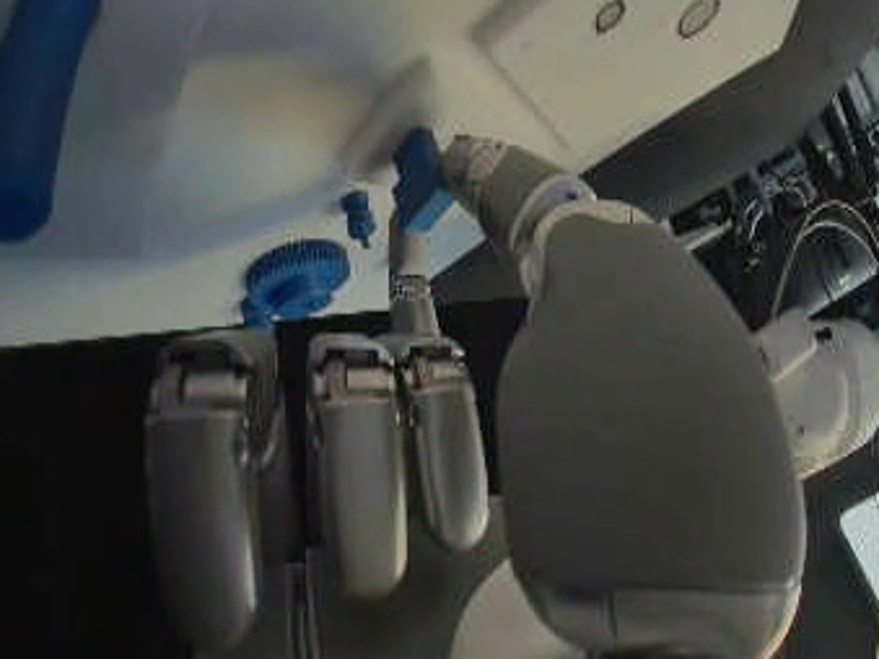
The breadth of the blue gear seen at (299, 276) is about 37 mm.
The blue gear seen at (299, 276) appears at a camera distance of 179 mm.
